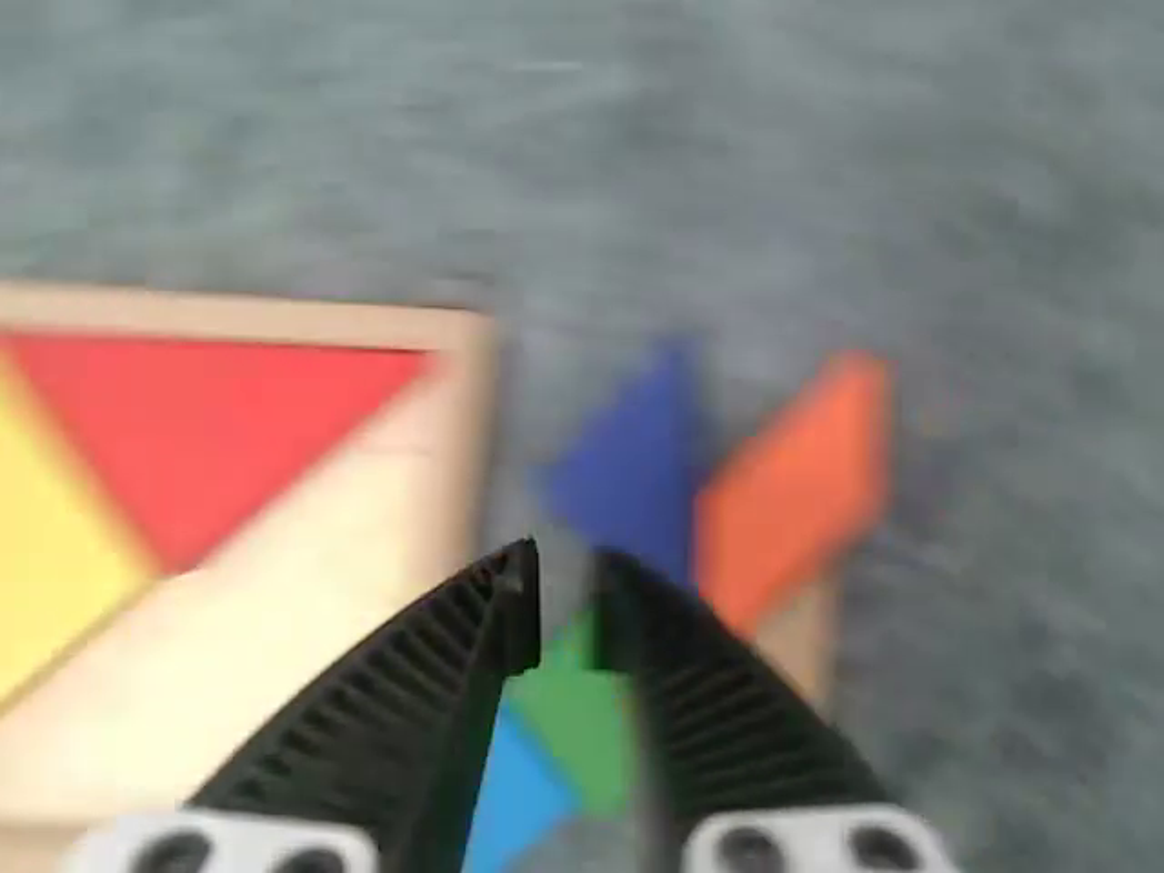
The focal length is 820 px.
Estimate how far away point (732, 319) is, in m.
0.191
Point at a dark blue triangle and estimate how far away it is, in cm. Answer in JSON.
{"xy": [628, 464], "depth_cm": 17.7}
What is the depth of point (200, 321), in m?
0.180
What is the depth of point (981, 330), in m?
0.191
